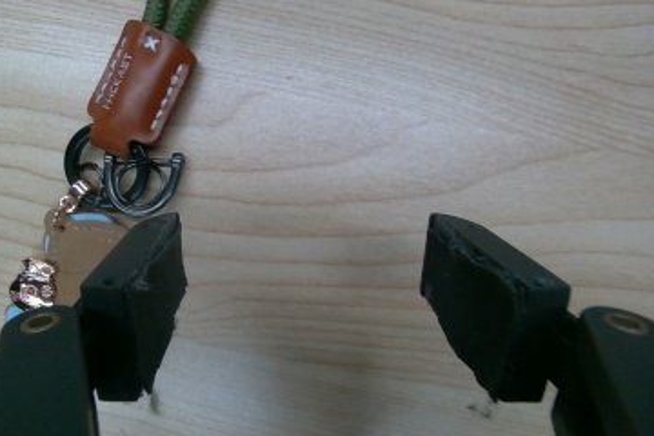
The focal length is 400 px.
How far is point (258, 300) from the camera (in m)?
0.132
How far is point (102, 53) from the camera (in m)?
0.129
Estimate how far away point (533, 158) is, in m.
0.126
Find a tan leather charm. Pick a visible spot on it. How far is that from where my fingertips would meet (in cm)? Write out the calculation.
Where the fingertips would meet: at (302, 240), depth ≈ 11.2 cm
Tan leather charm: at (151, 66), depth ≈ 11.7 cm
Forward = object depth - fingertip depth = 11.7 - 11.2 = 0.5 cm
Right of the fingertips ≈ -4.4 cm
Down from the fingertips ≈ -5.1 cm
Total distance = √(forward² + right² + down²) = √(0.5² + (-4.4)² + (-5.1)²) = 6.8 cm
